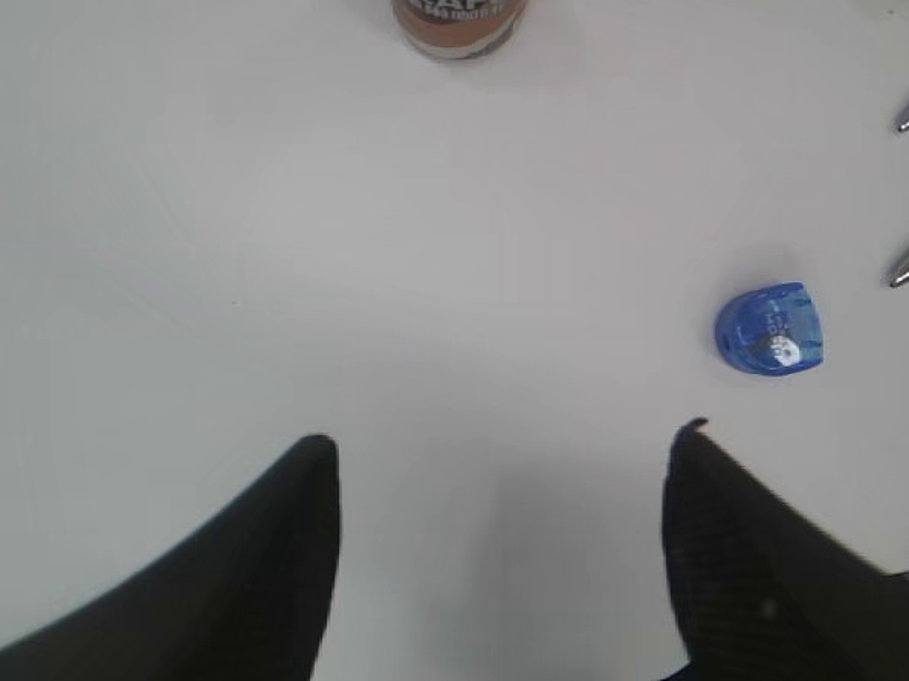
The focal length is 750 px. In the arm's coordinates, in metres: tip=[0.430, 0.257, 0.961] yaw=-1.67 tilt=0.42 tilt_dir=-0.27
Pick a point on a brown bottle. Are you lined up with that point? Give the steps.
Brown bottle: at (460, 0)
Going straight down, the gripper lands at: (461, 387)
Error right in the picture ≈ -0.005 m
Error up in the picture ≈ 0.138 m
Picture right, in the arm's axes = (cos(yaw), sin(yaw)) = (cos(-1.67), sin(-1.67)) = (-0.099, -0.995)
Picture up, in the arm's axes = (-sin(yaw), cos(yaw)) = (0.995, -0.099)
Move = error right × picture right + error up × picture up = -0.005 × (-0.099, -0.995) + 0.138 × (0.995, -0.099) = (0.138, -0.009) m
Goal = tip + move = (0.430, 0.257) + (0.138, -0.009) = (0.568, 0.248) m
Distance to move = √(0.138² + (-0.009)²) = 0.138 m
Lined up (within 0.02 m)? 0.138 ≥ 0.02, so no
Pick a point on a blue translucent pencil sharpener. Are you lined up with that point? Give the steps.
Blue translucent pencil sharpener: at (769, 330)
Going straight down, the gripper lands at: (461, 387)
Error right in the picture ≈ 0.124 m
Error up in the picture ≈ 0.025 m
Picture right, in the arm's axes = (cos(yaw), sin(yaw)) = (cos(-1.67), sin(-1.67)) = (-0.099, -0.995)
Picture up, in the arm's axes = (-sin(yaw), cos(yaw)) = (0.995, -0.099)
Move = error right × picture right + error up × picture up = 0.124 × (-0.099, -0.995) + 0.025 × (0.995, -0.099) = (0.013, -0.126) m
Goal = tip + move = (0.430, 0.257) + (0.013, -0.126) = (0.443, 0.131) m
Distance to move = √(0.013² + (-0.126)²) = 0.127 m
Lined up (within 0.02 m)? 0.127 ≥ 0.02, so no
